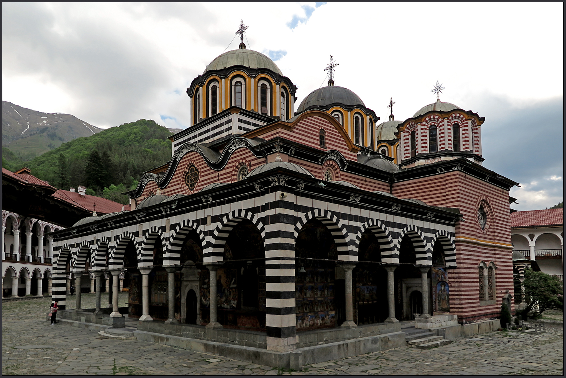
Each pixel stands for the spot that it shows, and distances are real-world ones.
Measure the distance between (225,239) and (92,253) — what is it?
8.44 metres

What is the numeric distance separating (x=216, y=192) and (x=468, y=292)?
10695 millimetres

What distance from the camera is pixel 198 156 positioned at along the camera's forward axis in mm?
17781

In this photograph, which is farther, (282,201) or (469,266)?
(469,266)

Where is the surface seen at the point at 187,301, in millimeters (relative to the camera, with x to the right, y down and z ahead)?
(-3483, 4120, 16094)

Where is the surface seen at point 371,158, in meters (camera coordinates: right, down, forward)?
(4.44, -1.55, 22.12)

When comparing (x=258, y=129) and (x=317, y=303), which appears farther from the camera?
(x=258, y=129)

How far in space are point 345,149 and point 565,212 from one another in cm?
1077

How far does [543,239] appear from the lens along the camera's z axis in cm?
3847

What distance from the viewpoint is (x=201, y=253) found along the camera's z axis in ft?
51.8

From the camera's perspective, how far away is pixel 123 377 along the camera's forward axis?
8719 mm

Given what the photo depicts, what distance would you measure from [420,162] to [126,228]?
13274mm

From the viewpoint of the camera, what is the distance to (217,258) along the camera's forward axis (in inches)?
474

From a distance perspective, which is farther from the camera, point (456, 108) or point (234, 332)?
point (456, 108)

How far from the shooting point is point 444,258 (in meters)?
16.8

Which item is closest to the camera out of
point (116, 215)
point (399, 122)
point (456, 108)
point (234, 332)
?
point (234, 332)

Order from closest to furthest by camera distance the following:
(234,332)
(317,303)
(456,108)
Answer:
(234,332), (317,303), (456,108)

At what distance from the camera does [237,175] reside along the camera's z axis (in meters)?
16.6

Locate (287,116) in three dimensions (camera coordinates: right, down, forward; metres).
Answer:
(0.21, -3.55, 21.56)

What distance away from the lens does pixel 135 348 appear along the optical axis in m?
12.4

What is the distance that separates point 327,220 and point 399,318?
25.1 feet

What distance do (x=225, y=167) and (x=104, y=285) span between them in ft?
104

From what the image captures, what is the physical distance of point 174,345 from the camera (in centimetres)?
1255
